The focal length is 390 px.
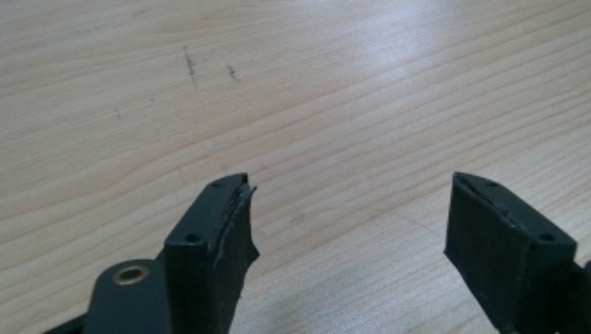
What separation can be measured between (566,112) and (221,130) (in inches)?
6.43

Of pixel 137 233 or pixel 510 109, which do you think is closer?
pixel 137 233

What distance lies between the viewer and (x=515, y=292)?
0.234ft

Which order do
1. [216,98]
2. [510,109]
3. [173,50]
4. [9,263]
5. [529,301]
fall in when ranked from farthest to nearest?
1. [173,50]
2. [216,98]
3. [510,109]
4. [9,263]
5. [529,301]

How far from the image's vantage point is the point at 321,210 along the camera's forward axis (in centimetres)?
15.7

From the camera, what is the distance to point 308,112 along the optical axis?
192 millimetres

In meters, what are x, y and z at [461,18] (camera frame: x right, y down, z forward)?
(0.099, -0.088, 0.228)

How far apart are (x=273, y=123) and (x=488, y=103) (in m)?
0.105

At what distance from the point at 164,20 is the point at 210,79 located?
0.075 m

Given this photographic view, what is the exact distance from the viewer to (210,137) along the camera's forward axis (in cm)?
18.9

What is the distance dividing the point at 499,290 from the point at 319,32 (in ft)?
0.625

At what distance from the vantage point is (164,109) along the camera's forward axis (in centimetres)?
20.5

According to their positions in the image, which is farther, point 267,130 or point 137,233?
point 267,130

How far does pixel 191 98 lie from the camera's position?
0.682ft

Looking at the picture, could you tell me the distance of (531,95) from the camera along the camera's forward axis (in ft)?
0.606

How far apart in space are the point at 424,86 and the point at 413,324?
0.395ft

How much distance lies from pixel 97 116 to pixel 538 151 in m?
0.215

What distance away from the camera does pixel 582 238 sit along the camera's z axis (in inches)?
5.39

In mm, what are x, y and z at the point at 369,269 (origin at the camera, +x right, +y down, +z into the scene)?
(27, 37, 139)

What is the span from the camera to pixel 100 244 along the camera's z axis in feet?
0.518

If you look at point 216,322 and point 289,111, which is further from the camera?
point 289,111

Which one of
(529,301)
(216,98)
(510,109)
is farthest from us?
(216,98)

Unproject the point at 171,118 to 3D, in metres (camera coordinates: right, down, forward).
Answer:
(-0.063, -0.025, 0.200)
